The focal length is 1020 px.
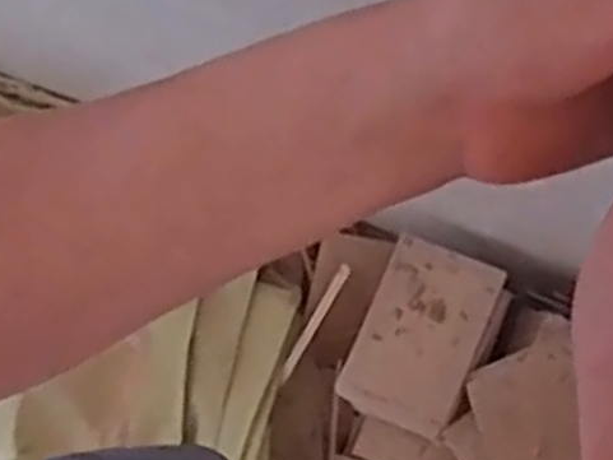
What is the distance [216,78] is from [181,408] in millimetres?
1026

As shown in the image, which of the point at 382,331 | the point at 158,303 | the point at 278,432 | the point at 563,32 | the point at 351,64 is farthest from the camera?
the point at 278,432

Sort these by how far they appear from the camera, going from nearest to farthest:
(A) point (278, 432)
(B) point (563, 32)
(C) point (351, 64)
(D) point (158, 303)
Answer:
(B) point (563, 32) → (C) point (351, 64) → (D) point (158, 303) → (A) point (278, 432)

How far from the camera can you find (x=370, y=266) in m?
1.302

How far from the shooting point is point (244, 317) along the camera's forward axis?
1296mm

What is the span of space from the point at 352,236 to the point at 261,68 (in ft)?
3.285

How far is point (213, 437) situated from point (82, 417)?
0.609ft

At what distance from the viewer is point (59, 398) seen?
131.2 centimetres

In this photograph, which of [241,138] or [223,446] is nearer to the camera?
[241,138]

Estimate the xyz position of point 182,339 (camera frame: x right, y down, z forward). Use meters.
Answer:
(-0.159, 0.141, 1.325)

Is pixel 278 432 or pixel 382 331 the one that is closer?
pixel 382 331

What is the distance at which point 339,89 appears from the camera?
30.0cm

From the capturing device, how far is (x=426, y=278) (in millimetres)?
1153

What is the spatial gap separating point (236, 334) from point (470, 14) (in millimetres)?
1032

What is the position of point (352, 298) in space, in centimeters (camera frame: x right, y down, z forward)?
(5.9, 8.7, 129.2)

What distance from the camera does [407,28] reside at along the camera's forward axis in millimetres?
299

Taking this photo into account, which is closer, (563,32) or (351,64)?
(563,32)

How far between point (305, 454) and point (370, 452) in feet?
0.291

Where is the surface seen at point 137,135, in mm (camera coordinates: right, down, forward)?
(-53, -30, 323)

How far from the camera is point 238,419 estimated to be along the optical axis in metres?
1.253

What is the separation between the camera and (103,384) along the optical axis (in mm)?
1324

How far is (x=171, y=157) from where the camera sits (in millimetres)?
322

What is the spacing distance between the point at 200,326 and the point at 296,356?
143 mm
